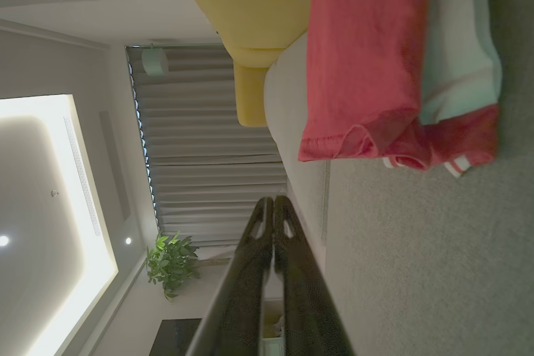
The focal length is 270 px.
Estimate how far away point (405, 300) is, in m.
0.191
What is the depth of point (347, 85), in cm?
15.3
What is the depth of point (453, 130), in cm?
12.8
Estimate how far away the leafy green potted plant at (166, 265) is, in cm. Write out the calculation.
True size ≈ 74.1 cm
Edges: (149, 281), (191, 245)
Size in the image = √((191 - 149)² + (281 - 245)²) = 55 px
Depth = focal length × true size / size in the image = 270 × 74.1 / 55 = 363.8 cm
